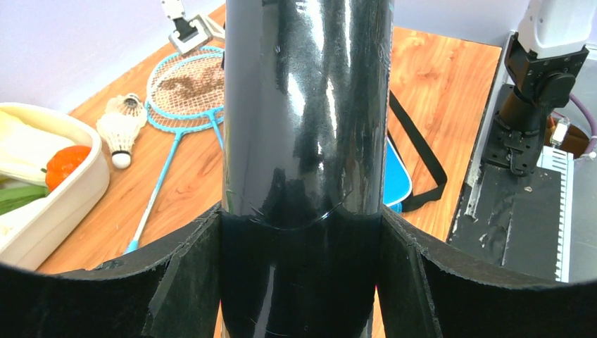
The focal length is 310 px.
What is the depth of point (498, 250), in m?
0.371
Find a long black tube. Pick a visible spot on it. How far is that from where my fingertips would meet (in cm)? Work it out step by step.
Where the fingertips would meet: pixel (301, 207), depth ≈ 14.9 cm
Long black tube: pixel (310, 46), depth ≈ 9.1 cm
Forward = object depth - fingertip depth = 9.1 - 14.9 = -5.8 cm
Right of the fingertips ≈ 0.3 cm
Down from the fingertips ≈ -5.5 cm
Total distance = sqrt(forward^2 + right^2 + down^2) = sqrt((-5.8)^2 + 0.3^2 + (-5.5)^2) = 8.0 cm
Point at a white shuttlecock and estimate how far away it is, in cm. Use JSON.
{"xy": [125, 105], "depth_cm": 53.2}
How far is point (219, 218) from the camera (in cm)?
12.2
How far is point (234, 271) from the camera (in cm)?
10.7
